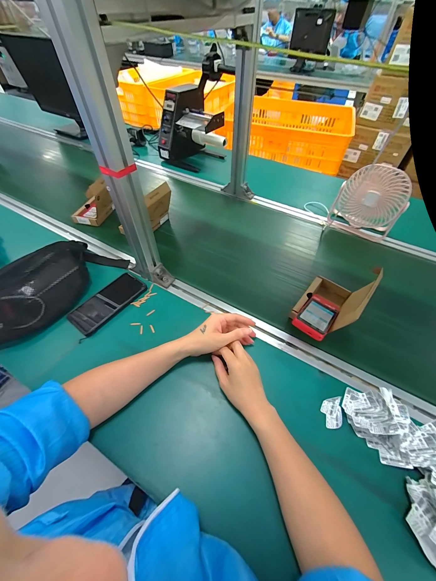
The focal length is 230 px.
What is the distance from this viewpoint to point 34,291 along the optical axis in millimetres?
477

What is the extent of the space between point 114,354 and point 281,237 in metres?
0.546

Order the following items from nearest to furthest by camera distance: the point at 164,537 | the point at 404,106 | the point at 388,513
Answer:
the point at 164,537, the point at 388,513, the point at 404,106

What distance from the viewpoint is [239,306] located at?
53.0 centimetres

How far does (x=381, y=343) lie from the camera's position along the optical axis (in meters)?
0.483

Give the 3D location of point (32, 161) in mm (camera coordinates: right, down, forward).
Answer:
(-812, -566, 1019)

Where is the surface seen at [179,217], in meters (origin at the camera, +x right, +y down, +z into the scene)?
(-0.125, -0.237, 0.749)

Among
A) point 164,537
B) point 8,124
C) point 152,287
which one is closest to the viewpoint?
point 164,537

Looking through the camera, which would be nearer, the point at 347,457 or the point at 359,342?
the point at 347,457

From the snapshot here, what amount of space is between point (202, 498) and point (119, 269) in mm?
491

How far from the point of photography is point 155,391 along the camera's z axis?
1.356 feet

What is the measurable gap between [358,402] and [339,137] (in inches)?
46.66

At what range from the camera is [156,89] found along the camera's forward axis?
1.709 m

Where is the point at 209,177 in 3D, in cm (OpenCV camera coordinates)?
(-3.7, -46.9, 96.7)

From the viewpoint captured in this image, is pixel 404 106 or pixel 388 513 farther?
pixel 404 106

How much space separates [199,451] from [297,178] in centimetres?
104.6

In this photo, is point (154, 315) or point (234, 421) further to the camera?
point (154, 315)

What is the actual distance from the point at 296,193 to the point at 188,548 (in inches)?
43.23

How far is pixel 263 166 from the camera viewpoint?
1.046 meters

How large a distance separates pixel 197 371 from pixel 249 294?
0.739ft

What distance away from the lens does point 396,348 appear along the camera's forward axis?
47.9 centimetres

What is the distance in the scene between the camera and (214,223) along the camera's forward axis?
754 millimetres

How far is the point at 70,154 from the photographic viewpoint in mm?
1109
